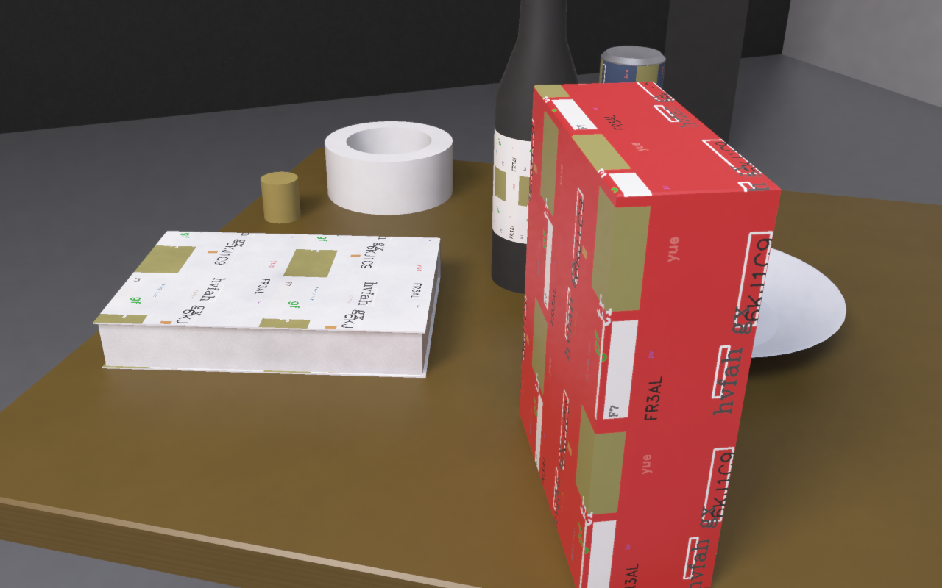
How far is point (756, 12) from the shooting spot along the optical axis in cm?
417.8

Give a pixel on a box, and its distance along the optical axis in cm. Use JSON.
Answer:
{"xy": [638, 327], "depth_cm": 34.8}

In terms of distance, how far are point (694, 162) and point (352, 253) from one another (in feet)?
1.130

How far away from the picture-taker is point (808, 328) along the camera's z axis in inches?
23.74

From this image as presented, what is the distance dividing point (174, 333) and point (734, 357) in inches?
13.73

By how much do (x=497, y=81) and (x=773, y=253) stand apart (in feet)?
10.667

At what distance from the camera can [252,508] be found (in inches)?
18.25

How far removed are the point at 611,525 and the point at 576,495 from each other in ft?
0.070

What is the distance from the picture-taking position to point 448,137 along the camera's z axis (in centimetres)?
83.5

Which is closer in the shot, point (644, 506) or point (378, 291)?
point (644, 506)

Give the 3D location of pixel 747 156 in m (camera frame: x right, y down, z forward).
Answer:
(0.910, -0.454, 3.051)

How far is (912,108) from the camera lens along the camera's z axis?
3.565 metres

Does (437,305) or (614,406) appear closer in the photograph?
(614,406)

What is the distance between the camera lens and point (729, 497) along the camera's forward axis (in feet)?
1.560

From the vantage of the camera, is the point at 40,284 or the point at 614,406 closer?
the point at 614,406

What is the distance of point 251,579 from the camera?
45.0 centimetres

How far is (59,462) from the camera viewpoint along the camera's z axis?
49.4cm

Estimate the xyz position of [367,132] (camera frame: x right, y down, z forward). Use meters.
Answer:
(-0.095, -0.149, 0.855)
